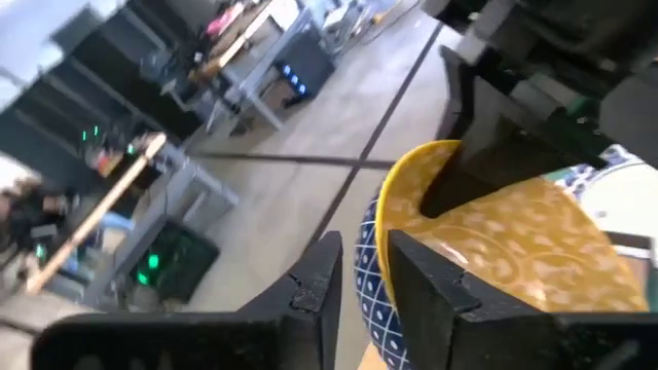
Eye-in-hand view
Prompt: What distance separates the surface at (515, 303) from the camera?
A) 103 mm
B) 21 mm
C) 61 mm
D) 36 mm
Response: C

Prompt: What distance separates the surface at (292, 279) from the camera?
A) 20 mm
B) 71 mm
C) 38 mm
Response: B

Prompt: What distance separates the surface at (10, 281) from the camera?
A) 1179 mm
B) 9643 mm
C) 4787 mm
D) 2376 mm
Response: D

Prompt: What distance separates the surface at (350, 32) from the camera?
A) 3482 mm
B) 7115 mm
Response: A

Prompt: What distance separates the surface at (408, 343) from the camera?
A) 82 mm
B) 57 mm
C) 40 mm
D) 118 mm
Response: A

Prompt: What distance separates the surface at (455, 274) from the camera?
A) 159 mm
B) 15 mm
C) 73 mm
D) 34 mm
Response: C

